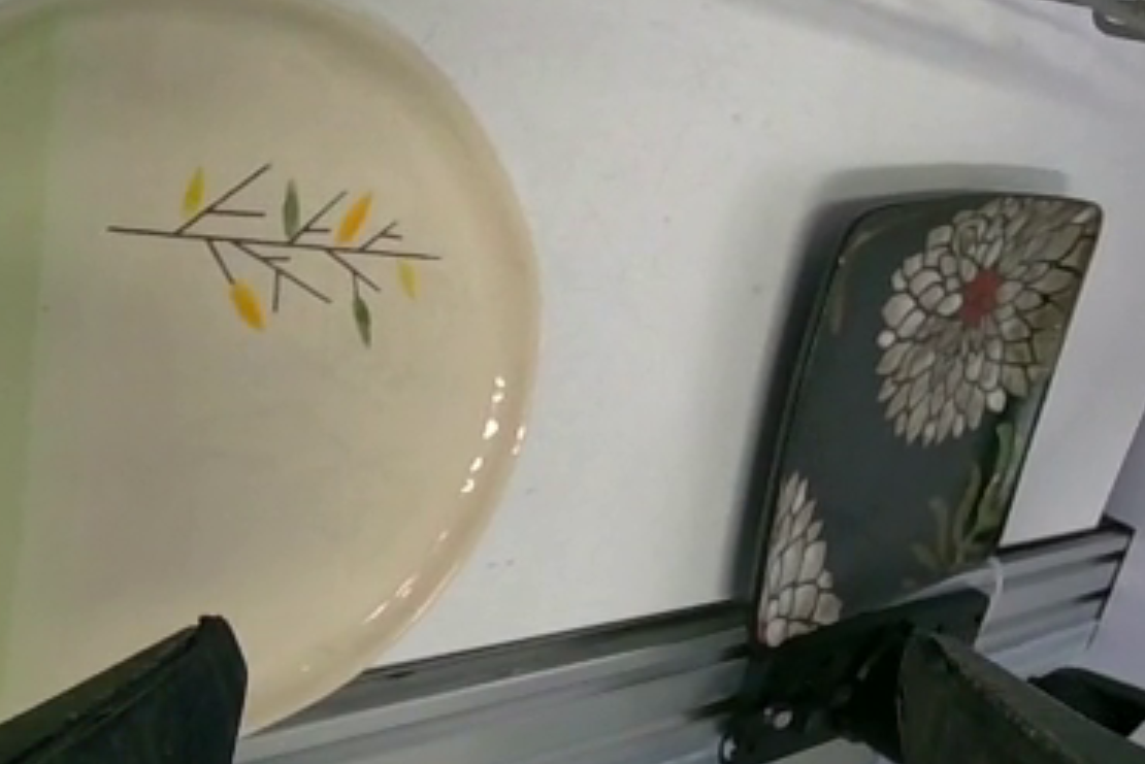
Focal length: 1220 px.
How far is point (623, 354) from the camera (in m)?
0.418
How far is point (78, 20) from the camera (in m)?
0.255
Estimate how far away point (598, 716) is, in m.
0.497
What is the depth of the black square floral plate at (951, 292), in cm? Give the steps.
True size ≈ 19.6 cm
Edge pixels: (843, 617), (982, 194)
Size in pixels = √((982 − 843)² + (617 − 194)²) = 445 px
Depth = focal length × true size / size in pixels = 1220 × 19.6 / 445 = 53.7 cm
